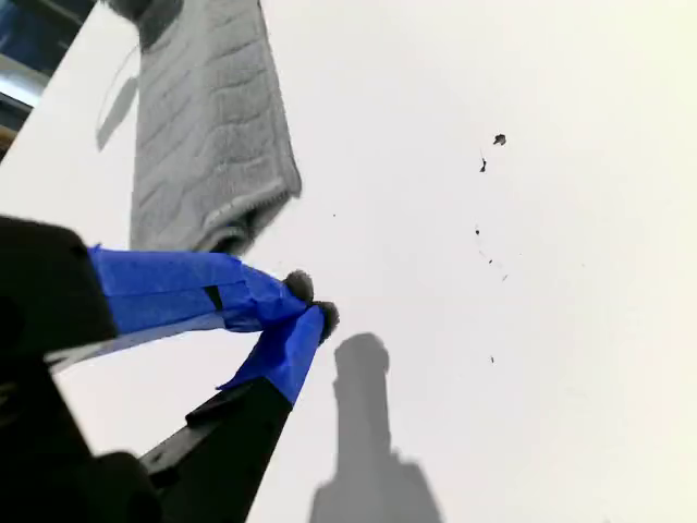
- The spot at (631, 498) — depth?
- 9.9cm.
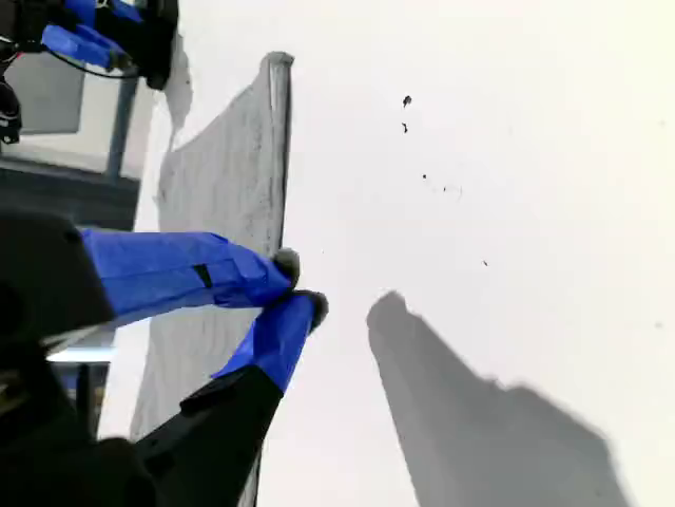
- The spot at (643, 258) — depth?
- 8.7cm.
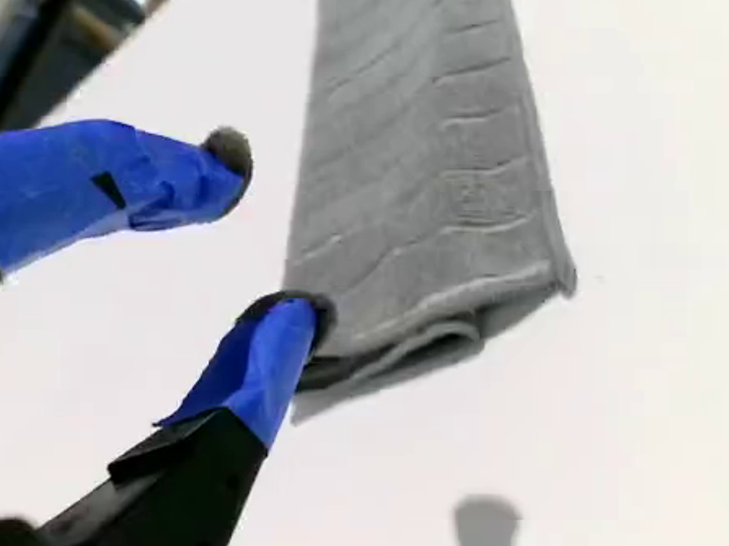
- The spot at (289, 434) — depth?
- 26.9cm.
